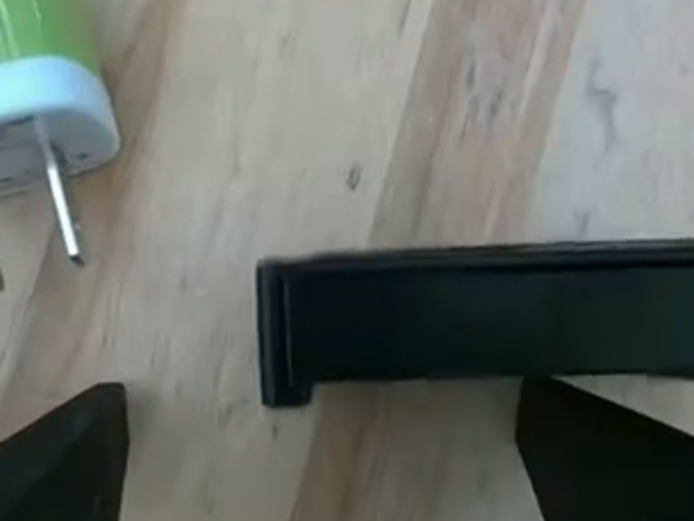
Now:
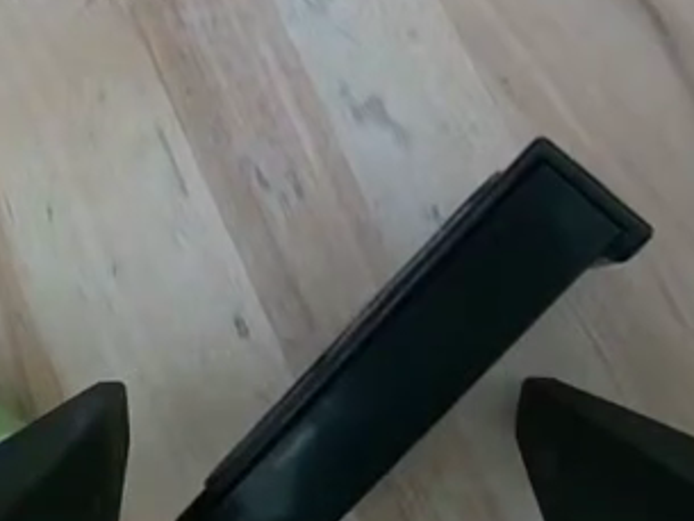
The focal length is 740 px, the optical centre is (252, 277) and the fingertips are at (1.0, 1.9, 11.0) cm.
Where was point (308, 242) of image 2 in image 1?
[467, 156]
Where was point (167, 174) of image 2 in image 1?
[396, 1]
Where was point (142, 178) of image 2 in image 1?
out of view
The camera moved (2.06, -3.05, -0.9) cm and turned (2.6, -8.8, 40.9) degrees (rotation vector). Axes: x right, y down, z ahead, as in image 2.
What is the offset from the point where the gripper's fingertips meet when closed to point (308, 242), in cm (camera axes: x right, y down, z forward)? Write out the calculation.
In image 1: (467, 156)
Lens distortion: small
Without the rotation = (467, 156) rotated by (-2.6, 8.8, -40.9) degrees = (456, 28)
Disparity in y = 28 - 242 = -214 px
Pixels from centre = 28 - 277 = -249 px
Depth = (focal length · move down - pixels from centre · move ahead) / disparity = (740 · (-3.05) - (-249) · (-0.9)) / (-214) = (-2257 - 224.1) / (-214) = -2481.1 / (-214) = 11.6 cm
Right of the camera = (x - centre x) · depth / focal length = (308 - 252) · 11.6 / 740 = 0.9 cm
Down from the camera = (y - centre y) · depth / focal length = (242 - 277) · 11.6 / 740 = -0.5 cm
Offset = (right, down, depth) - fingertips = (0.9, -0.5, 11.6) - (1.0, 1.9, 11.0) = (-0.1, -2.4, 0.6) cm
Between the fingers? no
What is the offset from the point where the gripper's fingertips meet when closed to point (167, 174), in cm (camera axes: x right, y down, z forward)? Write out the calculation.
In image 1: (396, 1)
Lens distortion: small
Without the rotation = (396, 1) rotated by (-2.6, 8.8, -40.9) degrees = (296, -34)
Disparity in y = -34 - 174 = -208 px
Pixels from centre = -34 - 277 = -311 px
Depth = (focal length · move down - pixels from centre · move ahead) / disparity = (740 · (-3.05) - (-311) · (-0.9)) / (-208) = (-2257 - 279.9) / (-208) = -2536.9 / (-208) = 12.2 cm
Right of the camera = (x - centre x) · depth / focal length = (167 - 252) · 12.2 / 740 = -1.4 cm
Down from the camera = (y - centre y) · depth / focal length = (174 - 277) · 12.2 / 740 = -1.7 cm
Offset = (right, down, depth) - fingertips = (-1.4, -1.7, 12.2) - (1.0, 1.9, 11.0) = (-2.4, -3.6, 1.2) cm
Between the fingers? no
